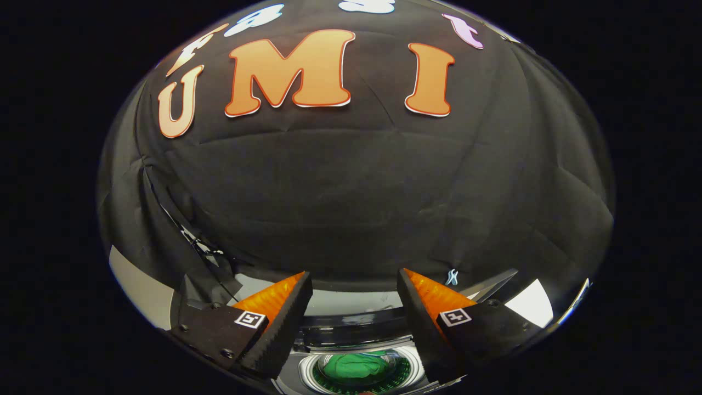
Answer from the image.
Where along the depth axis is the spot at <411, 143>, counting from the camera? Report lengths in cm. 53.3 centimetres
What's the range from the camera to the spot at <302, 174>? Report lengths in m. 0.546 metres
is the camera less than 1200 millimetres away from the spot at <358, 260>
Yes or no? Yes
